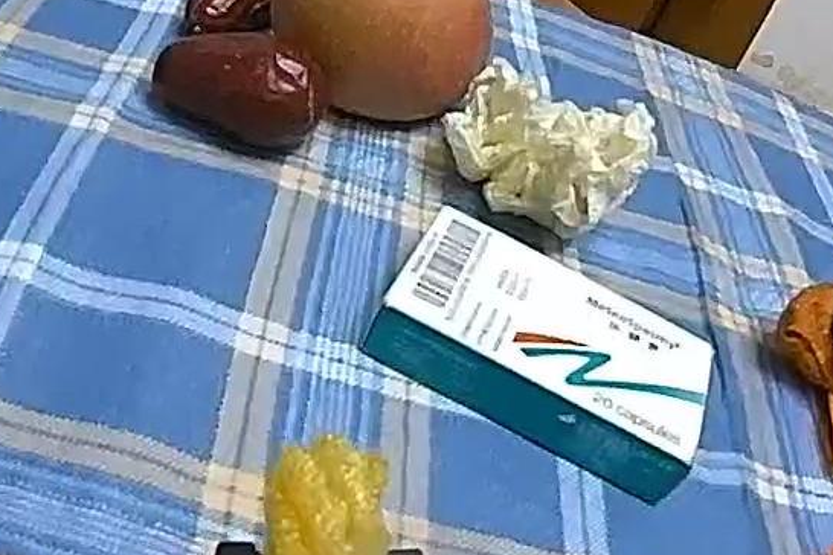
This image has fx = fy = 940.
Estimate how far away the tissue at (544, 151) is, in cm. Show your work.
True size ≈ 3.7 cm
Opposite edges: (524, 215), (561, 101)
Size in pixels = √((561 - 524)² + (215 - 101)²) = 120 px
Distance = focal length · true size / size in pixels = 940 · 3.7 / 120 = 29.0 cm
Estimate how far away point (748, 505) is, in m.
0.242
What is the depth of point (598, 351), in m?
0.238
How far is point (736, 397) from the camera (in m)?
0.272
